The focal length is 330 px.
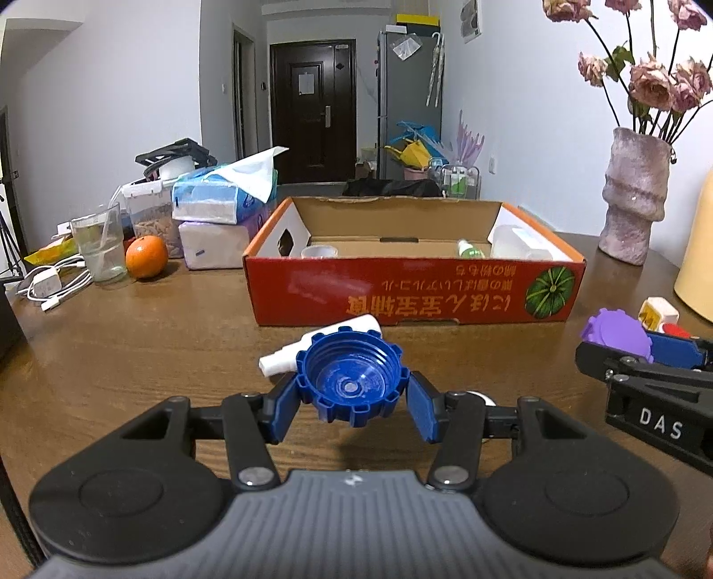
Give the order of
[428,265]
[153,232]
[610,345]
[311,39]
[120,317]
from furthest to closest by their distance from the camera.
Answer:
[311,39] → [153,232] → [120,317] → [428,265] → [610,345]

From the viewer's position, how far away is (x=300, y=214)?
0.480m

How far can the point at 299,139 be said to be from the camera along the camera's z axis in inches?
167.78

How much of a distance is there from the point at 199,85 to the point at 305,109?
2282 millimetres

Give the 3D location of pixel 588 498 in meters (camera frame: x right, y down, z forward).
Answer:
(0.044, 0.038, 0.043)

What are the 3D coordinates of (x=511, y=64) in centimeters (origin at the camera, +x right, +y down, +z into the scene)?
(79.4, -118.1, 124.8)

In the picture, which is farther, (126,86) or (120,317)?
(126,86)

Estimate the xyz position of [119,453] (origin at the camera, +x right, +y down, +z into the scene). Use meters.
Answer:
(-0.054, 0.036, 0.056)

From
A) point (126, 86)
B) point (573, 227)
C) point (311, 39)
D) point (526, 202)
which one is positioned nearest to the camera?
point (573, 227)

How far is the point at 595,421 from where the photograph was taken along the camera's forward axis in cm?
19.4

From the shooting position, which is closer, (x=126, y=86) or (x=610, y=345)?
(x=610, y=345)

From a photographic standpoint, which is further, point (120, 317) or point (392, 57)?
point (392, 57)

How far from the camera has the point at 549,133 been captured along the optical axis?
1.074 m

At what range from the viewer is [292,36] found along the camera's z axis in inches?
135.21

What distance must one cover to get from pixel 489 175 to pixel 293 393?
194.4cm

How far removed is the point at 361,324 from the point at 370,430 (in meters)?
0.087

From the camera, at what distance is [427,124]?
2.661 meters

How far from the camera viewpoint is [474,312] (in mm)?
302

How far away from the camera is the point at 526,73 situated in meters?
1.137

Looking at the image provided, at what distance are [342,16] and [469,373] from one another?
192.39 inches

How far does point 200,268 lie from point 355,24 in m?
4.670

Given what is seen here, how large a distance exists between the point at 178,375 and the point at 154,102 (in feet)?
9.321

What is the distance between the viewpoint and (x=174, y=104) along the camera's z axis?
205.7cm
